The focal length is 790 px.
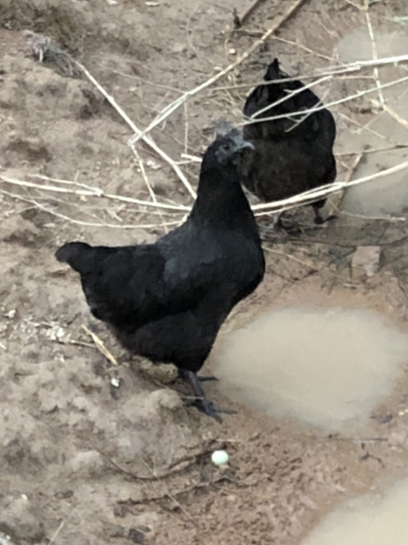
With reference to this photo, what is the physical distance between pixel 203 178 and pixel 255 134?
3.30ft

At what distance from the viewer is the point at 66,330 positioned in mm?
3505

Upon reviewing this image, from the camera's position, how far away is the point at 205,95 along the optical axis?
5.23m

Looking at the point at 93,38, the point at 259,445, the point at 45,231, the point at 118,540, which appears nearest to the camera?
the point at 118,540

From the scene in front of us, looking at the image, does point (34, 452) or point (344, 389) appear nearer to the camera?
point (34, 452)

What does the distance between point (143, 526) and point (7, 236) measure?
162 cm

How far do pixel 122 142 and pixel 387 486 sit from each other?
253 cm

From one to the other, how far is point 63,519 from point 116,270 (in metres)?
0.98

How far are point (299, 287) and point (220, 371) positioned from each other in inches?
27.2

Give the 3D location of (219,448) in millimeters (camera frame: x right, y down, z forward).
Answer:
(61, 711, 3199)

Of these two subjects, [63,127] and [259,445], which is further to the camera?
[63,127]

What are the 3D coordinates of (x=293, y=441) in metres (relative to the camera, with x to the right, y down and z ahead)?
(0.36, 0.69, 3.24)

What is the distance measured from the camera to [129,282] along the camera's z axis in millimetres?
3162

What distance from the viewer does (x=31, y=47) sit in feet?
15.6

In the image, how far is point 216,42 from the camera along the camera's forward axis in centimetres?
570

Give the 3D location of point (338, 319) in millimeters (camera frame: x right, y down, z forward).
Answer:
(656, 226, 3838)

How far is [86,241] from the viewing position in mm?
3982

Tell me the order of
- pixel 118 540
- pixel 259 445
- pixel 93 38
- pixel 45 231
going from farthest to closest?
1. pixel 93 38
2. pixel 45 231
3. pixel 259 445
4. pixel 118 540

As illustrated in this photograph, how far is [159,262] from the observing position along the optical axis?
3228 millimetres

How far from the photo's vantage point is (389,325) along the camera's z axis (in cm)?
377

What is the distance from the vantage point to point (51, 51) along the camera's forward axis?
486cm

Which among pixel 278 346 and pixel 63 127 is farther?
pixel 63 127

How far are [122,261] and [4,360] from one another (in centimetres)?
61
